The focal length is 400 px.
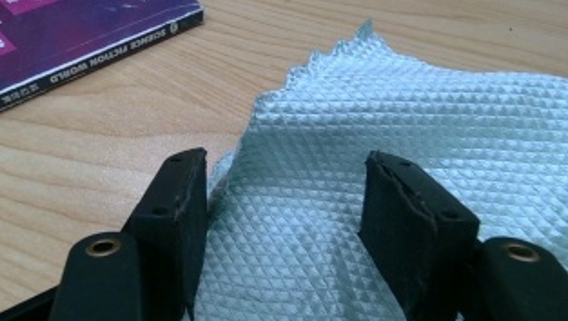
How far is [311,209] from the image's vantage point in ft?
0.322

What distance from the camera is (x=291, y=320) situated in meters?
0.083

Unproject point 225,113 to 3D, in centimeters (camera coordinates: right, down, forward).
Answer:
(-2.0, -1.6, 13.5)

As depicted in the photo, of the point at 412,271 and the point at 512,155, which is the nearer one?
the point at 412,271

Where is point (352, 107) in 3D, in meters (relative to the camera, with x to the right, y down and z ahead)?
(0.016, -0.012, 0.096)

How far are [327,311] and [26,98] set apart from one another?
0.400ft

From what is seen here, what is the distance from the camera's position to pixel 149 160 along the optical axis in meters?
0.121

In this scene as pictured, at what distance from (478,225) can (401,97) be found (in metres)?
0.041

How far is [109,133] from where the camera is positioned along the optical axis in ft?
0.414

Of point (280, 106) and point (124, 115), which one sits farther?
point (124, 115)

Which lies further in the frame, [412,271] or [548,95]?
[548,95]

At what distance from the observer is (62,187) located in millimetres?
113

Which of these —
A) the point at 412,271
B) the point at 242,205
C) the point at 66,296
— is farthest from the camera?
the point at 242,205

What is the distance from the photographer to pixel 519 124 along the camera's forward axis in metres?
0.100

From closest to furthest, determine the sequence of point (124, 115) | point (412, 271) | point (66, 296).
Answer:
point (66, 296) < point (412, 271) < point (124, 115)

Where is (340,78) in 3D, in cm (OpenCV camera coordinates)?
(1.5, -2.2, 10.6)

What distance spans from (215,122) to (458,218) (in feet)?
0.282

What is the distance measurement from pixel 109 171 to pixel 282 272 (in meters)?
0.065

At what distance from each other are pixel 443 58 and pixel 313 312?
0.383ft

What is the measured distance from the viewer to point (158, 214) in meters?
0.065

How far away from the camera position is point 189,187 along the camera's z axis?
0.245ft

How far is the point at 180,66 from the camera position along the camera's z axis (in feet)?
0.481
